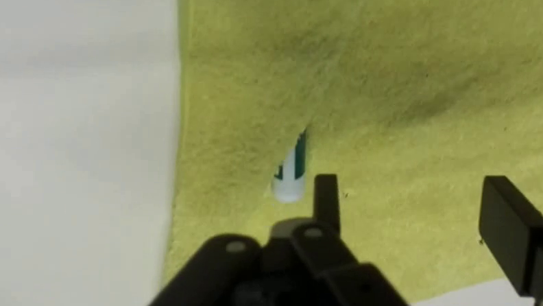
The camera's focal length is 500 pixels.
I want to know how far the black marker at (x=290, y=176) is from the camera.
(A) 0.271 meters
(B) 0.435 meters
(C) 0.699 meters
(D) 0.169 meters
A
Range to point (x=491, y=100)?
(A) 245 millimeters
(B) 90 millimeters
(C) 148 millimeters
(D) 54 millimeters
A
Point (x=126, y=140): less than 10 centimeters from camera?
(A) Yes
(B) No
B
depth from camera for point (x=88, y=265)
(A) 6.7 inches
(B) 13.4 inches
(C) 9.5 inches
B
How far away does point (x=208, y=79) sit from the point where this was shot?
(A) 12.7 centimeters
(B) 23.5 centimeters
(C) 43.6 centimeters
B
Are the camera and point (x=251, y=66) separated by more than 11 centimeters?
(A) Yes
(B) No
A
